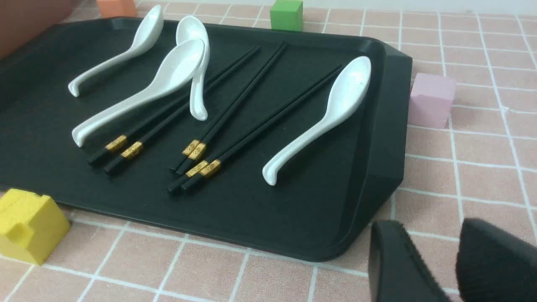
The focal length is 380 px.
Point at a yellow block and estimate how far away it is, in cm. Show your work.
Position in the image: (27, 224)
Opposite edges: (24, 261), (39, 195)
Size in the image = sqrt((39 - 24)^2 + (261 - 195)^2) = 68 px
Actual size ≈ 4.7 cm
Depth = focal length * actual size / size in the image = 380 * 4.7 / 68 = 26.3 cm
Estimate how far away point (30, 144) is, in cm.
35.0
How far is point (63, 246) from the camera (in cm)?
27.2
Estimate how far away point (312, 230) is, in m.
0.269
